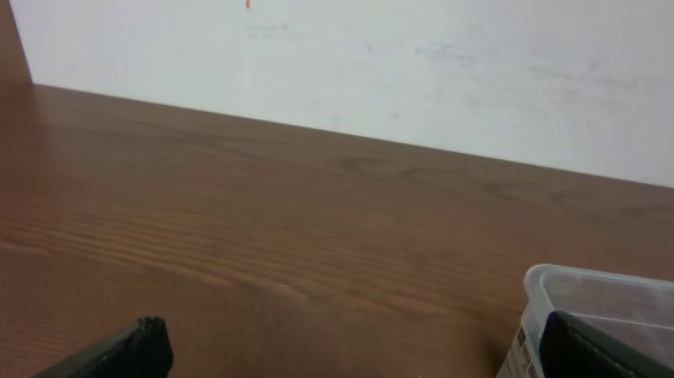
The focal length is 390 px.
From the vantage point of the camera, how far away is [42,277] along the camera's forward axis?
0.309m

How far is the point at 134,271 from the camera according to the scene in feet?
1.068

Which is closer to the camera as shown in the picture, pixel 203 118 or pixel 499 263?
pixel 499 263

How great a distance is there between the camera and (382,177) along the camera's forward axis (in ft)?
1.693

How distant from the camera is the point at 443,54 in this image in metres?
0.538

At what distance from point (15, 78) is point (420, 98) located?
61.9cm

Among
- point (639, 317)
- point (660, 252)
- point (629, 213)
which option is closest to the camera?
point (639, 317)

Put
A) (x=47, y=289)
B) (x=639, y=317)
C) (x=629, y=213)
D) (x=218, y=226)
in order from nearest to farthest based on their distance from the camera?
(x=639, y=317) < (x=47, y=289) < (x=218, y=226) < (x=629, y=213)

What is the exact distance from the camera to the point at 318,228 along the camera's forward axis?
0.407 meters

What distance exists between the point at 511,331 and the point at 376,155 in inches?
12.33

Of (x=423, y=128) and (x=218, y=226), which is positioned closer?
(x=218, y=226)

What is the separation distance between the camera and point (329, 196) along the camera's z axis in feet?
1.509

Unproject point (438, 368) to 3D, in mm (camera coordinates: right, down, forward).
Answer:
(73, 131, 279)

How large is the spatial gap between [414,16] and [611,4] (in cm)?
24.6

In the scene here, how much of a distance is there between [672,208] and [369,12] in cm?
50.8

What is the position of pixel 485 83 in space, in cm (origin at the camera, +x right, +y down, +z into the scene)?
(21.0, -14.9, 55.0)

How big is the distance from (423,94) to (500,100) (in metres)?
0.111

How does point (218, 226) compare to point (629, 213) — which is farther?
point (629, 213)

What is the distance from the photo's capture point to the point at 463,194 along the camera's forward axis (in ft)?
1.653

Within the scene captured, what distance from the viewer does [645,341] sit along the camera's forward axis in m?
0.251

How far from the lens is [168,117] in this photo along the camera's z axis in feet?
1.954

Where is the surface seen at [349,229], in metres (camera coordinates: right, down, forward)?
(0.013, 0.042, 0.411)

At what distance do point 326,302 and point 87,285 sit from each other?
0.187 meters
